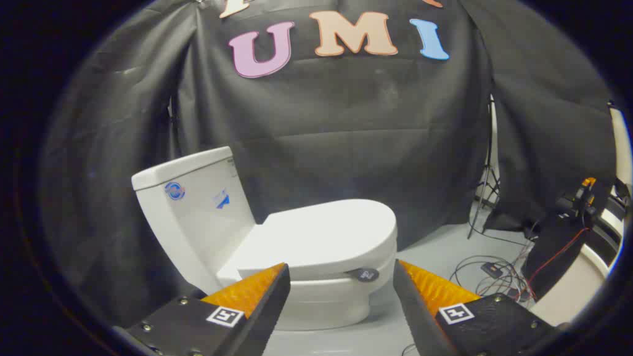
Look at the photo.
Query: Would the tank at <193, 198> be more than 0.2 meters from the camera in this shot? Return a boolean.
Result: true
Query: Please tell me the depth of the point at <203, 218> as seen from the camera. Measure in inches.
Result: 17.5
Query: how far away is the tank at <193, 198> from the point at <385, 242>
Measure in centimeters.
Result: 44.7
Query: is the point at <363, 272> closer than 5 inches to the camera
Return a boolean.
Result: false
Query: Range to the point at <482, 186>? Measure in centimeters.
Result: 92.7
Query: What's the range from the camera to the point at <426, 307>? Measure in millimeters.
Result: 67
